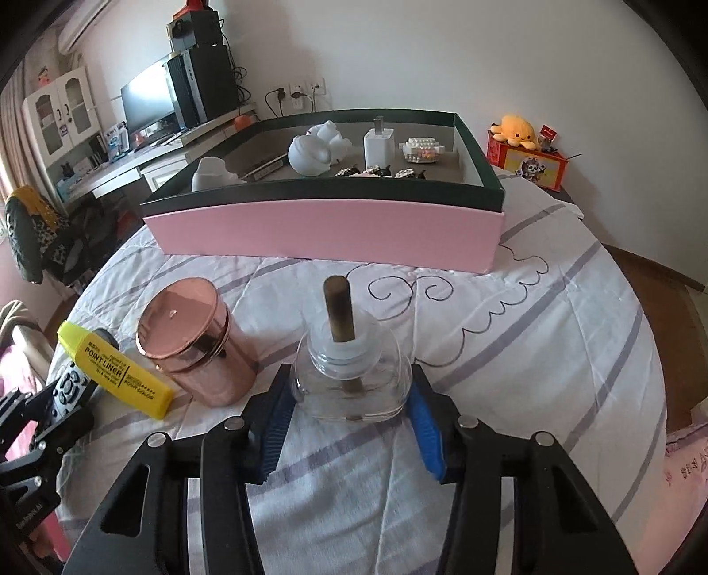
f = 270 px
What depth would a depth sensor at the camera report for the spot at (465,260)? A rough figure will do.

16 cm

Tell me how far into the scene the spot at (536,427) sits, measured from the camera. A rough figure will do.

9 cm

Give me the range from the camera to the spot at (433,270). A rough figure will do.

16 cm

